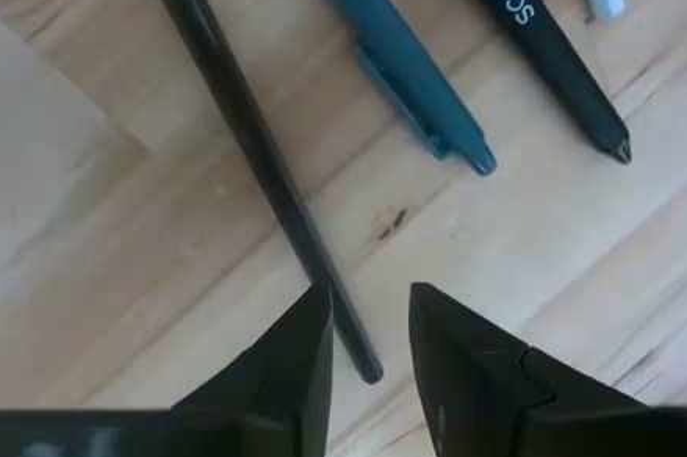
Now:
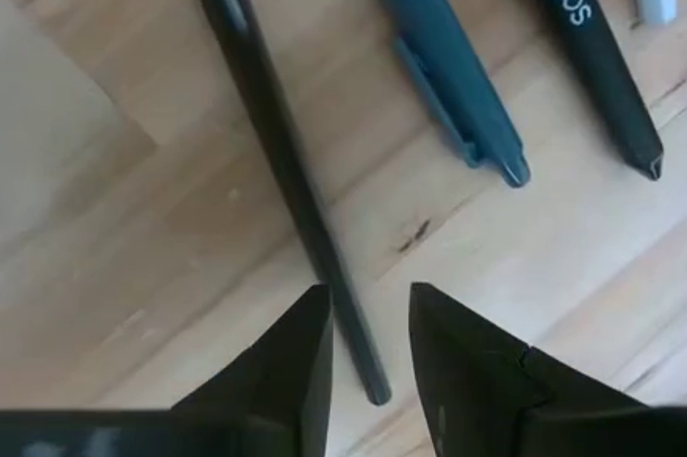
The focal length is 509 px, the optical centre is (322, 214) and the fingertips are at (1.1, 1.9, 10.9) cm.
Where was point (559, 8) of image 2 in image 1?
[503, 10]
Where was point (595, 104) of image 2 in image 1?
[556, 94]
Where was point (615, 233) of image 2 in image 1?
[596, 217]
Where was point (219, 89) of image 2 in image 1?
[200, 99]
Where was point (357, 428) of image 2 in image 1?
[356, 405]
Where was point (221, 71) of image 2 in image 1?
[200, 84]
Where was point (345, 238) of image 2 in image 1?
[325, 228]
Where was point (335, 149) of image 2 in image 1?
[309, 147]
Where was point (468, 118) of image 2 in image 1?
[429, 113]
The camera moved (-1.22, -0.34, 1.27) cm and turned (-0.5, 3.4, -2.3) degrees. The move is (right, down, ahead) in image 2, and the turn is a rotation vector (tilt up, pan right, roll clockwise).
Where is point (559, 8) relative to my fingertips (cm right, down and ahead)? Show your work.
In image 1: (503, 10)
Lens distortion: small
Corrected for the turn = (503, 10) rotated by (0.5, -3.4, 2.3) degrees = (478, 16)
Disparity in x = 478 − 559 = -81 px
Pixels from centre = 478 − 322 = 156 px
Depth = (focal length × move right − pixels from centre × move ahead) / disparity = (509 × (-1.22) − 156 × 1.27) / (-81) = (-620.98 − 198.12) / (-81) = -819.1 / (-81) = 10.1 cm
Right of the camera = (x − centre x) × depth / focal length = (559 − 322) × 10.1 / 509 = 4.7 cm
Down from the camera = (y − centre y) × depth / focal length = (8 − 214) × 10.1 / 509 = -4.1 cm
From the fingertips = (right, down, depth) − fingertips = (4.7, -4.1, 10.1) − (1.1, 1.9, 10.9) = (3.6, -6.0, -0.8) cm
Between the fingers? no
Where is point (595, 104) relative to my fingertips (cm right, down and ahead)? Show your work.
In image 1: (556, 94)
Lens distortion: small
Corrected for the turn = (556, 94) rotated by (0.5, -3.4, 2.3) degrees = (525, 101)
Disparity in x = 525 − 595 = -70 px
Pixels from centre = 525 − 322 = 203 px
Depth = (focal length × move right − pixels from centre × move ahead) / disparity = (509 × (-1.22) − 203 × 1.27) / (-70) = (-620.98 − 257.81) / (-70) = -878.79 / (-70) = 12.6 cm
Right of the camera = (x − centre x) × depth / focal length = (595 − 322) × 12.6 / 509 = 6.8 cm
Down from the camera = (y − centre y) × depth / focal length = (104 − 214) × 12.6 / 509 = -2.7 cm
From the fingertips = (right, down, depth) − fingertips = (6.8, -2.7, 12.6) − (1.1, 1.9, 10.9) = (5.7, -4.6, 1.7) cm
Between the fingers? no
